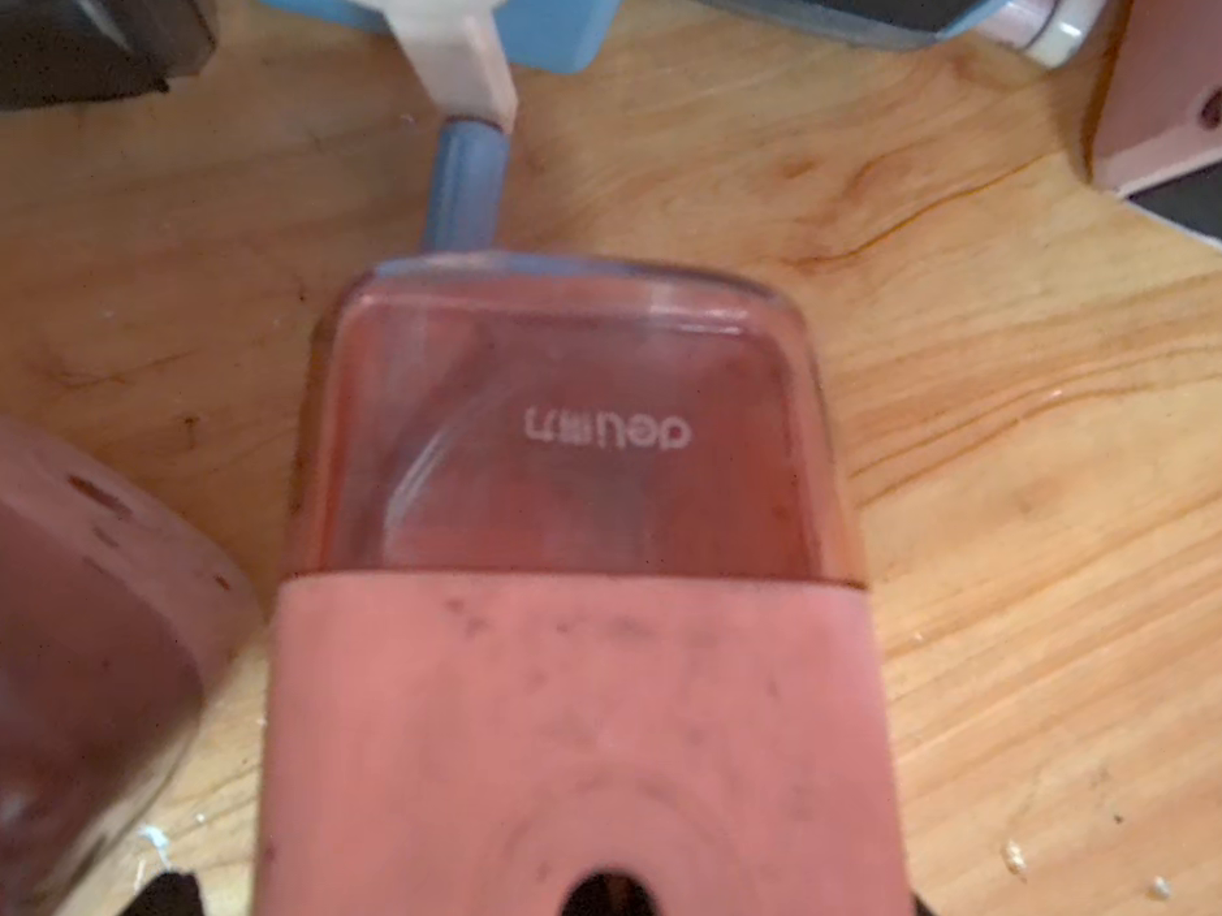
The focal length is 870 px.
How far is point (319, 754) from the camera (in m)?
0.065
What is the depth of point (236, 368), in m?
0.137
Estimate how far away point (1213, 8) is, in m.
0.131
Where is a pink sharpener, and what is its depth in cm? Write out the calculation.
Position in the image: (574, 683)
Edges: (266, 718), (885, 718)
Apparent size = 885 - 266 = 619 px
Real size ≈ 4.9 cm
Depth = focal length * real size / apparent size = 870 * 4.9 / 619 = 6.9 cm
